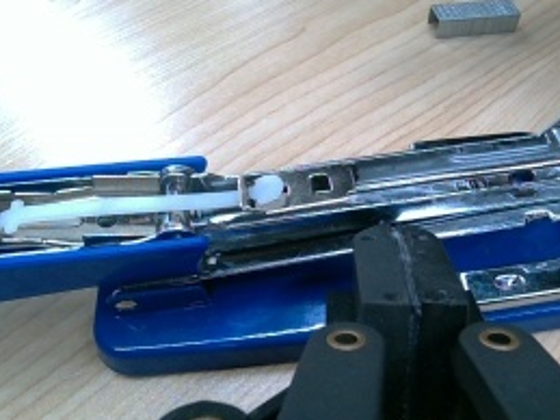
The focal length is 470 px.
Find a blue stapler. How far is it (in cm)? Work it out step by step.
Pixel: (210, 254)
Opposite edges: (261, 172), (282, 359)
Apparent size = sqrt((282 - 261)^2 + (359 - 172)^2) = 188 px
Physical size: about 4.3 cm
Distance = focal length * physical size / apparent size = 470 * 4.3 / 188 = 10.8 cm
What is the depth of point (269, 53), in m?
0.186
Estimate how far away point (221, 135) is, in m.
0.158
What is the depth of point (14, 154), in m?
0.150
